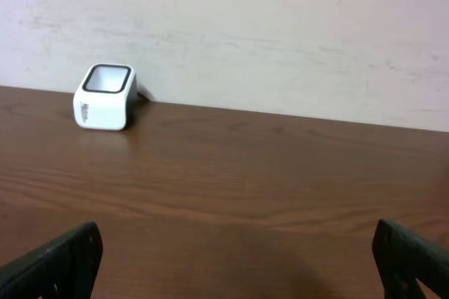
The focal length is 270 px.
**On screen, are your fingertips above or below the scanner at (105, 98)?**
Below

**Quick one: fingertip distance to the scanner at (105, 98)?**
About 43.0 cm

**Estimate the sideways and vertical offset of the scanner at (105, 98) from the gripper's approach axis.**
Left by 21.6 cm, down by 3.9 cm

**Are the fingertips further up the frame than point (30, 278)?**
Yes

